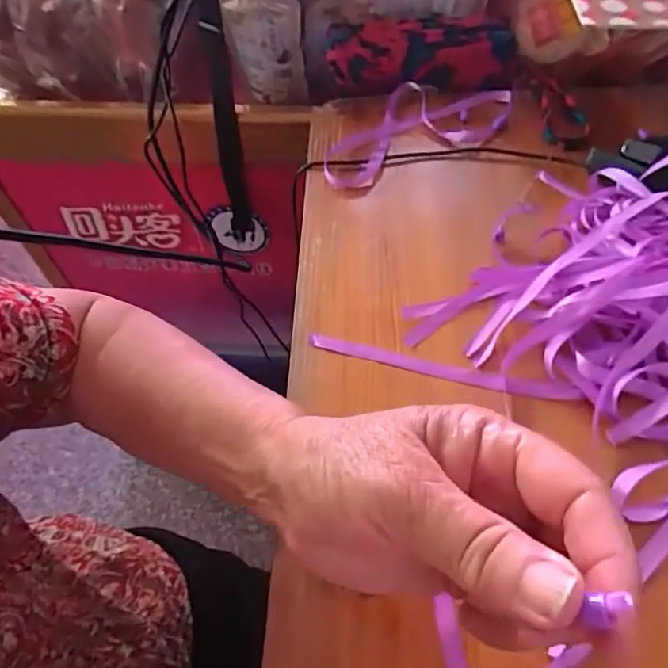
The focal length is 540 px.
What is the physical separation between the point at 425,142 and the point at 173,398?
339 mm

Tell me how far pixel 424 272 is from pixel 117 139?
437 mm

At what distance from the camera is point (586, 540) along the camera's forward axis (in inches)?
5.66

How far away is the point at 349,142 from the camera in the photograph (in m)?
0.493

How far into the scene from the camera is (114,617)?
1.225 feet

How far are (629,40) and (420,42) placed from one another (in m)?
0.218

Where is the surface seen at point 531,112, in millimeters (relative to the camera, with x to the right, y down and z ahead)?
(191, -212, 510)

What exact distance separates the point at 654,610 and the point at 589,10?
0.439 metres

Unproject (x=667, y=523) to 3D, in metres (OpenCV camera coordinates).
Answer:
(0.175, 0.099, 0.271)

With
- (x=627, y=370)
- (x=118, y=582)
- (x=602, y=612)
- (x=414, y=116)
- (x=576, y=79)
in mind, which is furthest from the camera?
(x=576, y=79)

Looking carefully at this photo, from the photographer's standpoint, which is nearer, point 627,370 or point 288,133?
point 627,370

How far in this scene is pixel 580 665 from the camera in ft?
0.801

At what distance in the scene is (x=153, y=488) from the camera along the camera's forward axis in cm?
110.3

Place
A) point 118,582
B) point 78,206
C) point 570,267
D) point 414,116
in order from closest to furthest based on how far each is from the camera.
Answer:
point 570,267 < point 118,582 < point 414,116 < point 78,206

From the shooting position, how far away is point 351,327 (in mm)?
381

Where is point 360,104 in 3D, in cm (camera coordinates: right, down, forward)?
(2.9, -23.2, 54.9)

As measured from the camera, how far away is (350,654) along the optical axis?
0.271 m

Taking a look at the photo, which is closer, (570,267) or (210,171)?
(570,267)

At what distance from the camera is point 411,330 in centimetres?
37.1

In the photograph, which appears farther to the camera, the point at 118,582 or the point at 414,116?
the point at 414,116

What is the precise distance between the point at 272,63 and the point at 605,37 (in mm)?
343

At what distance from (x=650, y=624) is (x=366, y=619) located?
0.138 m

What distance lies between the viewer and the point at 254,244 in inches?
28.68
